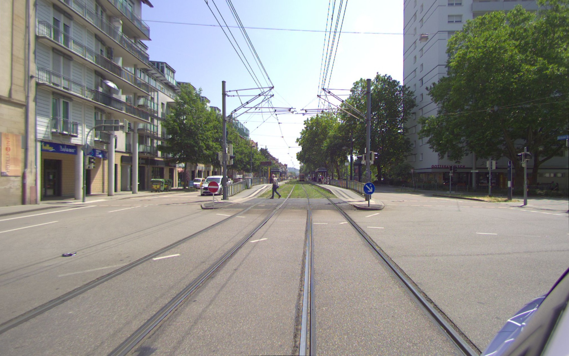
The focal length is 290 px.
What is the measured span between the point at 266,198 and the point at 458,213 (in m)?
11.9

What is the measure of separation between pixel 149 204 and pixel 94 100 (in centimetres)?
1066

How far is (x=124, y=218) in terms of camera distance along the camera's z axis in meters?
11.2

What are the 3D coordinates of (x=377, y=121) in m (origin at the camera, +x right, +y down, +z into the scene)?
(18.69, -9.98, 57.08)

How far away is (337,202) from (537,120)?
26.5 meters

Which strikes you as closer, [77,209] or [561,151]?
[77,209]

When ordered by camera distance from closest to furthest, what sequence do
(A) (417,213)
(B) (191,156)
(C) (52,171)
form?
(A) (417,213)
(C) (52,171)
(B) (191,156)

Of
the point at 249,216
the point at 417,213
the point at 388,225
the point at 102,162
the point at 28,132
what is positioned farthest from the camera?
the point at 102,162

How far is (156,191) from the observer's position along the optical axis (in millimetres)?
33069

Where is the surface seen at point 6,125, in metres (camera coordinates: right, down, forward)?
(-14.73, -2.56, 15.82)

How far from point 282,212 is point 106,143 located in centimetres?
2042

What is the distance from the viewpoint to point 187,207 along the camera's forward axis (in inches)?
597

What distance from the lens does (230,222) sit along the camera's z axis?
9.82 metres

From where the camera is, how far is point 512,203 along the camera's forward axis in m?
18.7

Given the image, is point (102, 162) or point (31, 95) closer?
point (31, 95)

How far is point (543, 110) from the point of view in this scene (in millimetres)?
28406

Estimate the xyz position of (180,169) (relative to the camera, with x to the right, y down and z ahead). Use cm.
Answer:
(-1675, -84, 4919)

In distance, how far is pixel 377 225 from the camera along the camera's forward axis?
922 cm

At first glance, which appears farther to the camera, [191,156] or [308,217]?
[191,156]

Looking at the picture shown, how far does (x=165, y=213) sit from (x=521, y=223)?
13357 millimetres

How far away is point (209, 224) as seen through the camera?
9.35 metres

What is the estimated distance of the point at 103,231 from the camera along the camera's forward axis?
27.5 ft

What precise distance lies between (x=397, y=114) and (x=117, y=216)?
175ft
